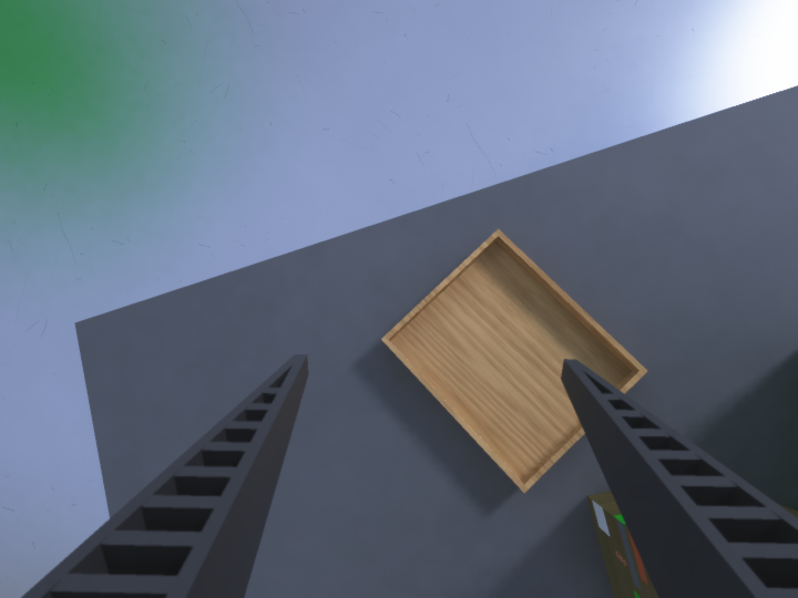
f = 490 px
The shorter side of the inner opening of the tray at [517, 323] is 7.4 cm.
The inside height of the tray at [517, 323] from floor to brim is 0.9 cm.
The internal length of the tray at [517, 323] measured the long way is 9.0 cm.
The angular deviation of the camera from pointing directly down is 11°.
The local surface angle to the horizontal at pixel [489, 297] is 0°.
